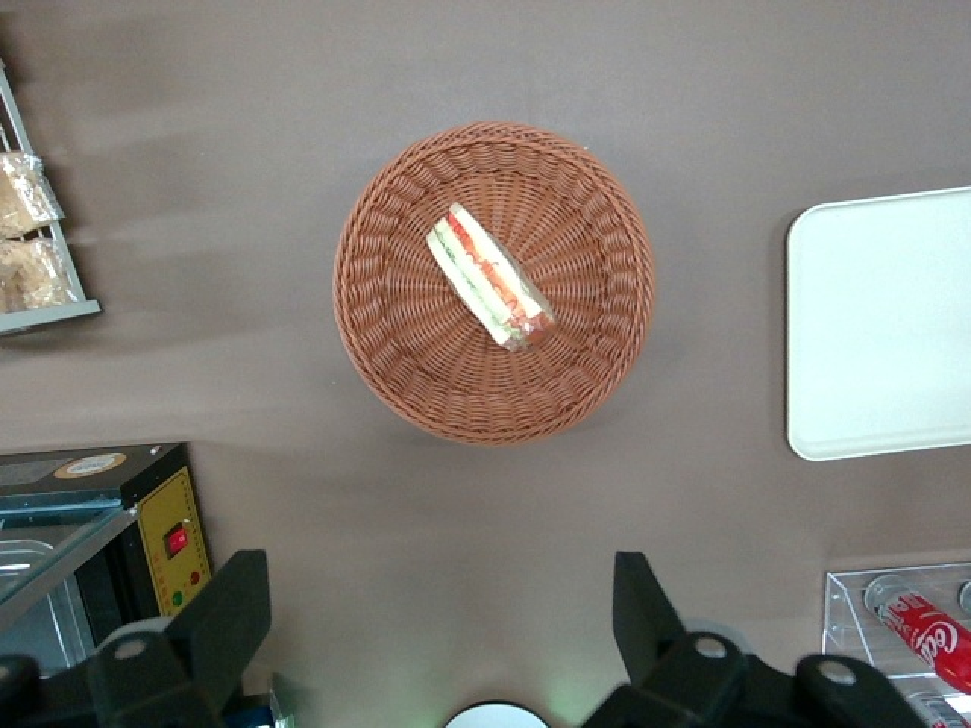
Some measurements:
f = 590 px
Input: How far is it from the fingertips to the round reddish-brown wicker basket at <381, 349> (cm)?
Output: 42.9 cm.
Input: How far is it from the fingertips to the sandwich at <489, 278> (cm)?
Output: 35.3 cm.
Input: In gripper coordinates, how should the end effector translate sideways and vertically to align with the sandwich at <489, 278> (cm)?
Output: Right by 1.4 cm / up by 7.4 cm.
